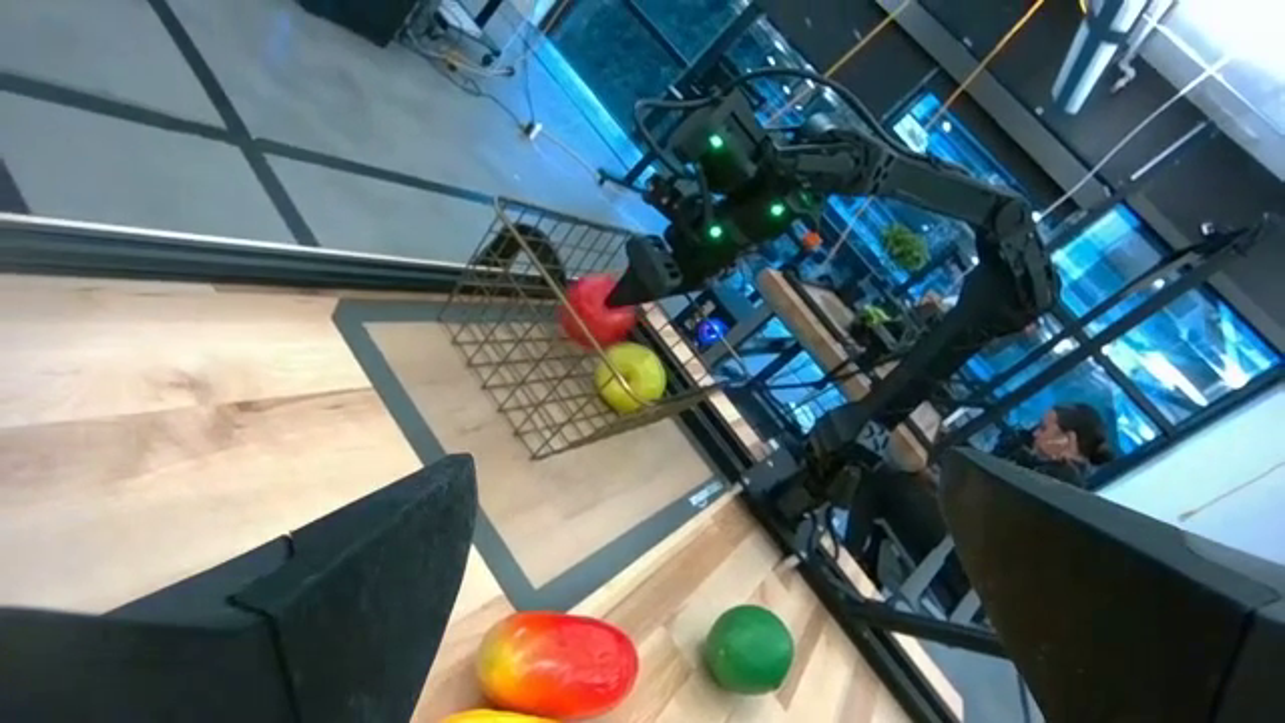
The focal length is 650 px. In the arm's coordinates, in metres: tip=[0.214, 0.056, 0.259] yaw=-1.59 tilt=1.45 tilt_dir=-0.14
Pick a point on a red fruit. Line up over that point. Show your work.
Red fruit: pixel (555, 659)
Spot straight below the gripper: below the picture
Gap right in the picture ≈ 0.131 m
Gap up in the picture ≈ 0.147 m
Picture right, in the arm's axes = (cos(yaw), sin(yaw)) = (cos(-1.59), sin(-1.59)) = (-0.019, -1.000)
Picture up, in the arm's axes = (-sin(yaw), cos(yaw)) = (1.000, -0.019)
Move = gap right · picture right + gap up · picture up = 0.131 · (-0.019, -1.000) + 0.147 · (1.000, -0.019) = (0.145, -0.134) m
New position = tip + move = (0.214, 0.056) + (0.145, -0.134) = (0.359, -0.078) m
Length of the move = √(0.145² + (-0.134)²) = 0.197 m
Lined up to begin with (within 0.02 m)? 0.197 ≥ 0.02, so no
